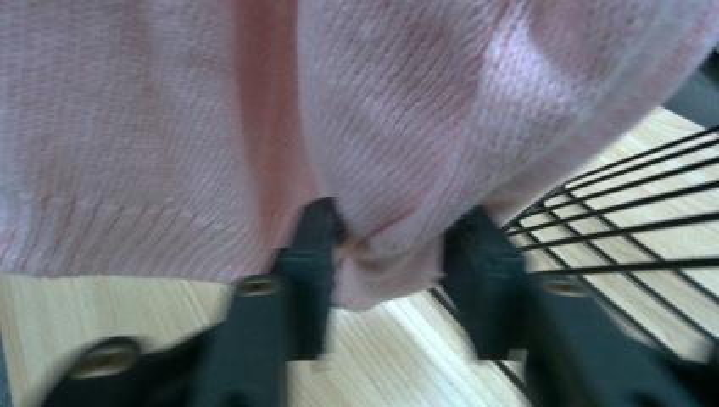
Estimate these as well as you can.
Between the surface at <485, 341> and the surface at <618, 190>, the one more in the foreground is the surface at <485, 341>.
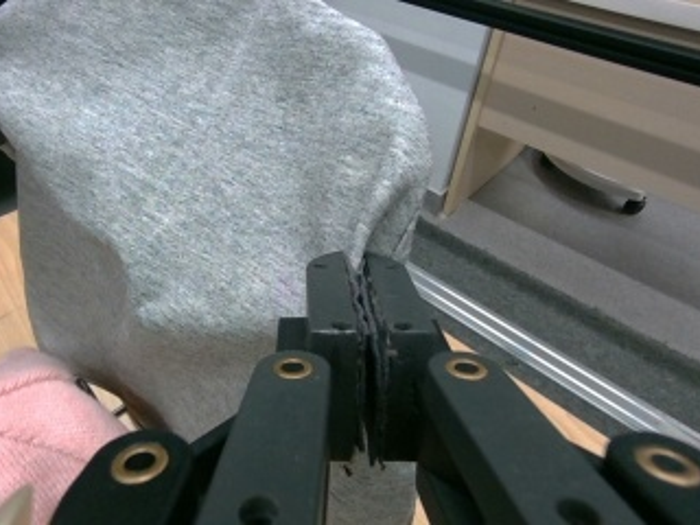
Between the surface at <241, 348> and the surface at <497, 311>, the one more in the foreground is the surface at <241, 348>.
